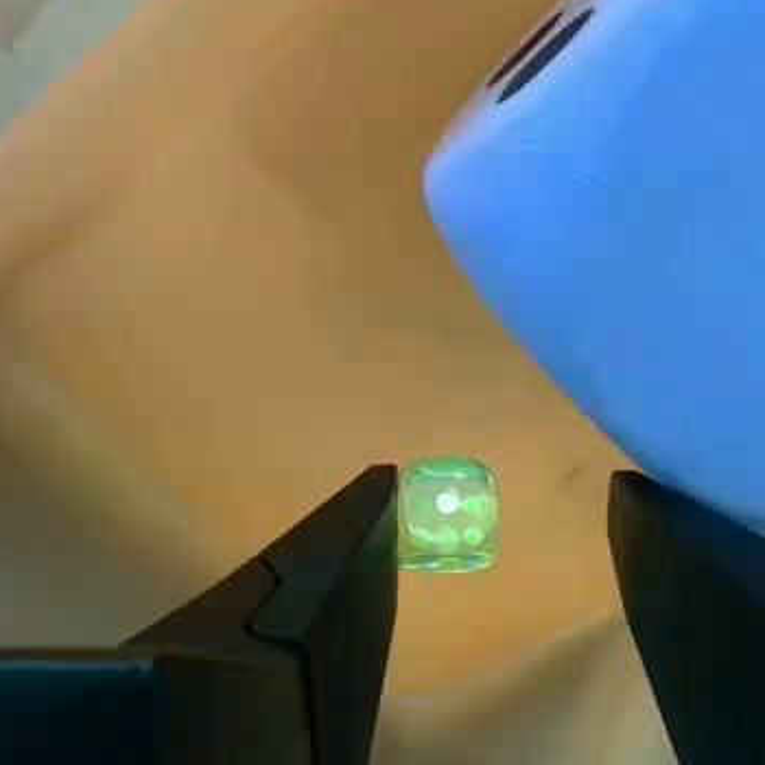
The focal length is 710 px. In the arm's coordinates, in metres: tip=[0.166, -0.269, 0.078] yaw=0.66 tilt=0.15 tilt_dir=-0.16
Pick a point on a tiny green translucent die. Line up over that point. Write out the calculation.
Tiny green translucent die: at (449, 516)
Going straight down, the gripper lands at: (449, 322)
Gap right in the picture ≈ -0.008 m
Gap up in the picture ≈ -0.001 m
Picture right, in the arm's axes = (cos(yaw), sin(yaw)) = (cos(0.66), sin(0.66)) = (0.790, 0.613)
Picture up, in the arm's axes = (-sin(yaw), cos(yaw)) = (-0.613, 0.790)
Move = gap right * picture right + gap up * picture up = -0.008 * (0.790, 0.613) + (-0.001) * (-0.613, 0.790) = (-0.006, -0.006) m
New position = tip + move = (0.166, -0.269) + (-0.006, -0.006) = (0.160, -0.275) m
Length of the move = sqrt((-0.006)^2 + (-0.006)^2) = 0.008 m
Lined up to begin with (within 0.02 m)? 0.008 < 0.02, so yes
